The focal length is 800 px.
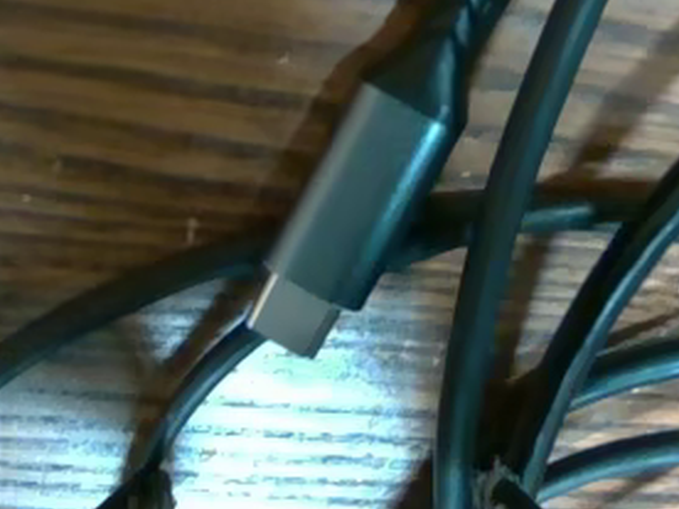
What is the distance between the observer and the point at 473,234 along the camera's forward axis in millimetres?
88

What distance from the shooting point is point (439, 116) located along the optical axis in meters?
0.075

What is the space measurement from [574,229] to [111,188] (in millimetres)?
52

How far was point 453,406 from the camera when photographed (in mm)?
94

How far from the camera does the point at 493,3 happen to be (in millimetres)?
76

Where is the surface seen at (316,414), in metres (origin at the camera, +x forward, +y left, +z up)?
(0.100, 0.003, -0.020)

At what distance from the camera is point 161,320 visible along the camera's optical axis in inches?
3.59

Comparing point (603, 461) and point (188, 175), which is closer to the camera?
point (188, 175)

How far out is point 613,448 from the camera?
0.346 feet

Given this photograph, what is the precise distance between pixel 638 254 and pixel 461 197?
0.021 metres

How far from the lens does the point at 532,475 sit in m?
0.098

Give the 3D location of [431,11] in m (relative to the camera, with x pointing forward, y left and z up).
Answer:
(0.077, -0.009, 0.024)

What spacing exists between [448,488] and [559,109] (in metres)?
0.047

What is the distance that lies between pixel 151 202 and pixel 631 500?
0.078 m

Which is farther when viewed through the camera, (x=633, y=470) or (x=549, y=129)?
(x=633, y=470)

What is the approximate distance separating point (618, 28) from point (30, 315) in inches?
2.78

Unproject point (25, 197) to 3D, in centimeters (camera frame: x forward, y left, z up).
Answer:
(8.3, 3.3, 0.6)

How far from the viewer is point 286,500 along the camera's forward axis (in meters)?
0.106

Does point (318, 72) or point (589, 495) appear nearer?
point (318, 72)

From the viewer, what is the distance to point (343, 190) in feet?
0.253
